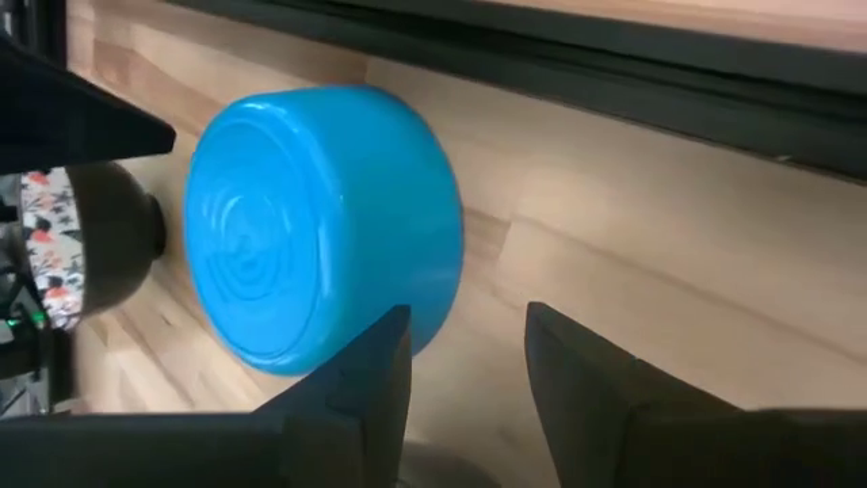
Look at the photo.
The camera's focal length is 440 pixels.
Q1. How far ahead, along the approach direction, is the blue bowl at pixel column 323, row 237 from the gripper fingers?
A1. The blue bowl at pixel column 323, row 237 is 22 millimetres ahead.

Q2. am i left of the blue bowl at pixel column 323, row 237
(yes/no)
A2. No.

